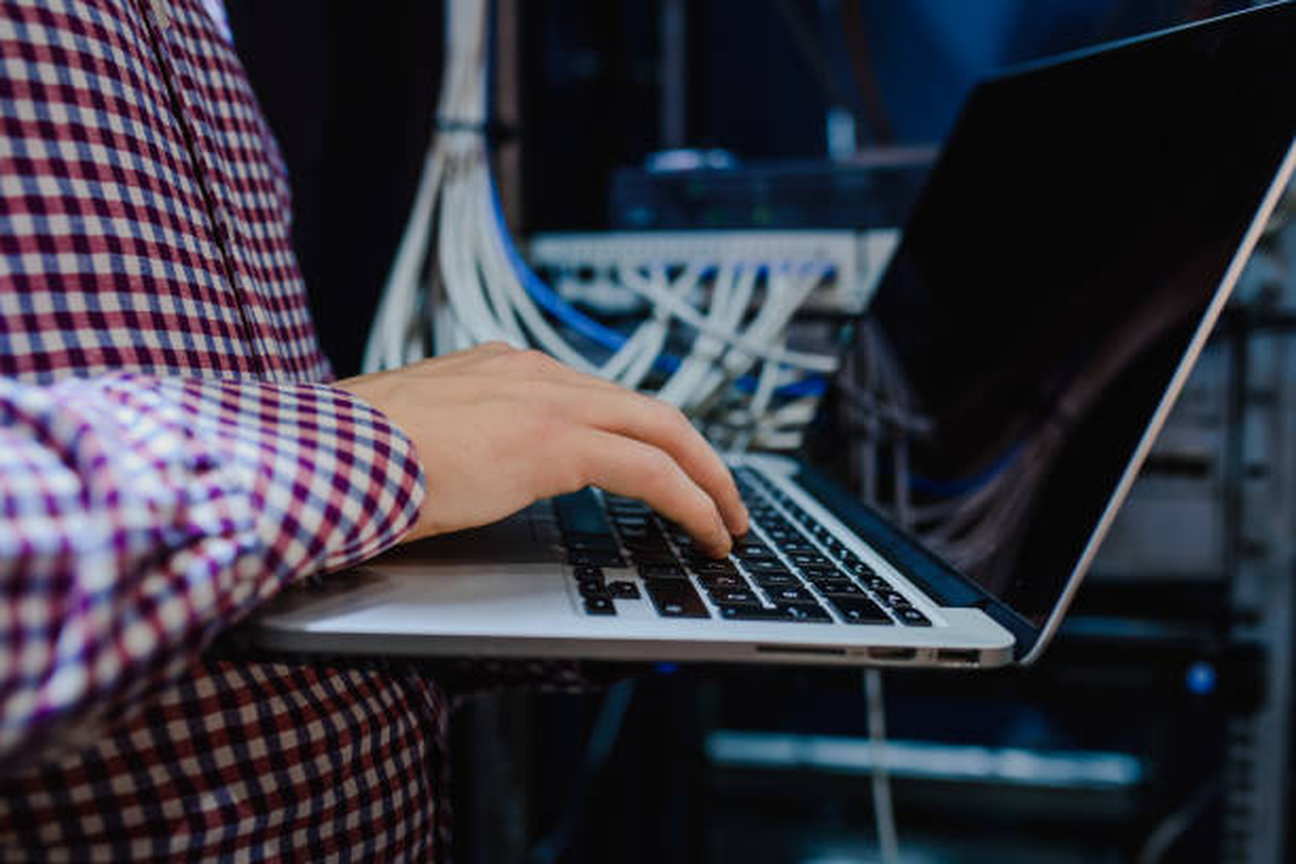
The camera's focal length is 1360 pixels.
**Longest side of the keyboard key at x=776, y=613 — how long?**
3.3 cm.

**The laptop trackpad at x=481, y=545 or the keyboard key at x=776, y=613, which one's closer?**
The keyboard key is closer.

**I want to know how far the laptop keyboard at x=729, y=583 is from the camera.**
Its depth is about 42.9 cm.

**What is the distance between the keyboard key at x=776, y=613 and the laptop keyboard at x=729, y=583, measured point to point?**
Around 3.2 cm.

